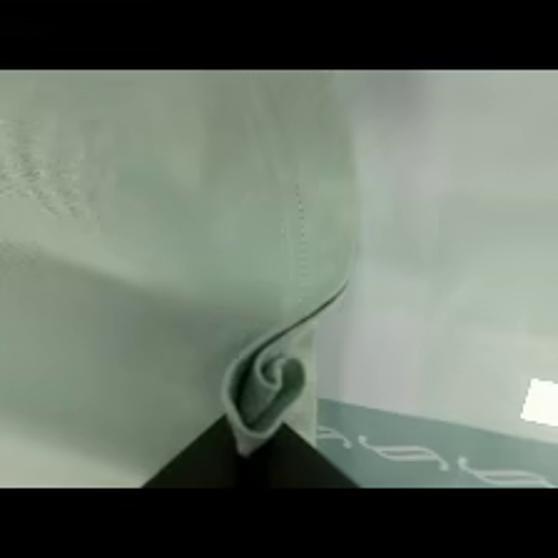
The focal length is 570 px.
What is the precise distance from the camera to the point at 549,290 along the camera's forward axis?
17.5 cm

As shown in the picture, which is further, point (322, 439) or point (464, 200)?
point (322, 439)

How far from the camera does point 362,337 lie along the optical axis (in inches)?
8.18

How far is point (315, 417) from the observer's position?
0.774 feet

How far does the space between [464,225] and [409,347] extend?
0.050 metres

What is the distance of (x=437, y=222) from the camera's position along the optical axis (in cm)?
17.6

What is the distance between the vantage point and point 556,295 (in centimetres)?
17.5

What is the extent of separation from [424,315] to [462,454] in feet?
0.208

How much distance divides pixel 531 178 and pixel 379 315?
65mm

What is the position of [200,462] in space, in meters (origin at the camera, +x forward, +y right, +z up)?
(0.144, -0.011, -0.038)

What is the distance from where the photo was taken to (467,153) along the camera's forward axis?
0.531 ft

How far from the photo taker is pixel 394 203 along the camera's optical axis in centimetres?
17.7

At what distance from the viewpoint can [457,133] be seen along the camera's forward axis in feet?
0.525

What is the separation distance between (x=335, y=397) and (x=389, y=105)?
0.370ft

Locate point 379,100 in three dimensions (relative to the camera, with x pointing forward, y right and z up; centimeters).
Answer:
(16.3, 3.9, 6.0)

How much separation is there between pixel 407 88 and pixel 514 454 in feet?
0.452

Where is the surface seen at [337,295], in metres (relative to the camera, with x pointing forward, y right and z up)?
(0.201, 0.034, 0.005)

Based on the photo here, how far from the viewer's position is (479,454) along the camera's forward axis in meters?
0.217

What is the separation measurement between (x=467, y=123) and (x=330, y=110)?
1.51 inches

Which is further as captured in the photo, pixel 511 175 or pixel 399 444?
pixel 399 444
